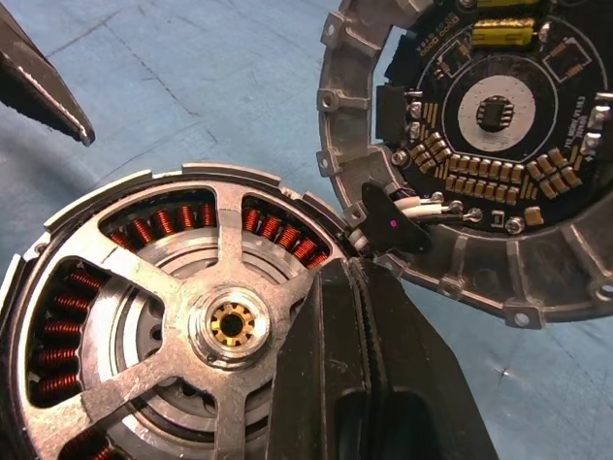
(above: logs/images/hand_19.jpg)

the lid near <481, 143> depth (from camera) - 9 centimetres.
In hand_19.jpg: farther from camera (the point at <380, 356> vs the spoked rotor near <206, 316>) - The spoked rotor near <206, 316>.
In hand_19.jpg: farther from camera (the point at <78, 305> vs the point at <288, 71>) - The point at <288, 71>.
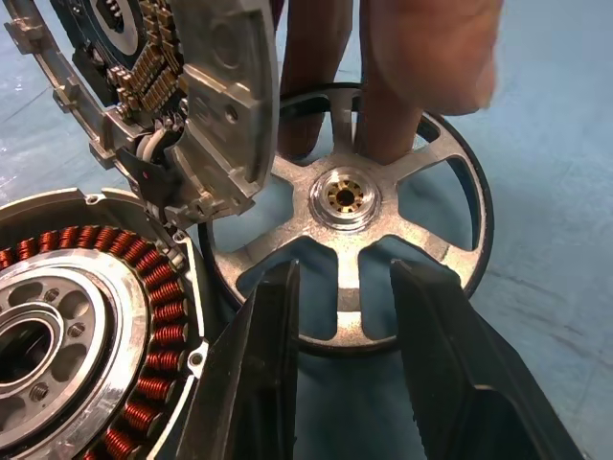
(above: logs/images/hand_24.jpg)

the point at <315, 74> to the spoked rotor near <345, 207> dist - 5 centimetres.
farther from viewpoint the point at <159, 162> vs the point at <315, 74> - The point at <315, 74>.
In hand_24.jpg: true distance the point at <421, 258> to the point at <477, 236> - 2 centimetres.
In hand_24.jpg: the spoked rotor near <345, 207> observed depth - 11 centimetres.
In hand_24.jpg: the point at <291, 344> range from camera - 7 centimetres.
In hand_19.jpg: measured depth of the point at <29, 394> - 8 centimetres.
